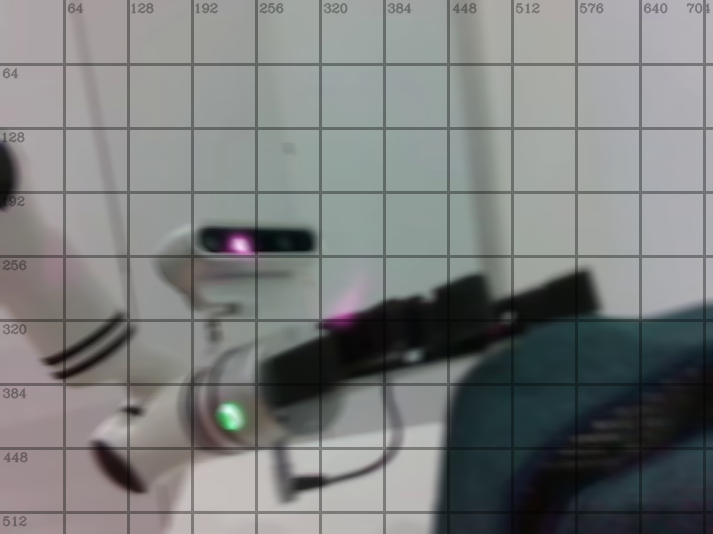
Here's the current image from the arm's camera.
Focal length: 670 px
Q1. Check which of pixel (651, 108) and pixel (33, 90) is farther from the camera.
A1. pixel (33, 90)

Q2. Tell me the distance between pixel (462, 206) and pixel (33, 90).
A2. 0.83 m

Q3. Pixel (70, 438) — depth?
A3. 1.30 m

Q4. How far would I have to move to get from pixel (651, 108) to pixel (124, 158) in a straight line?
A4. 0.94 m

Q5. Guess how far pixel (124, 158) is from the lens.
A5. 1.29 m

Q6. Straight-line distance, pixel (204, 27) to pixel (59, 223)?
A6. 0.46 m

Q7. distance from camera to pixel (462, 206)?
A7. 1.29 m

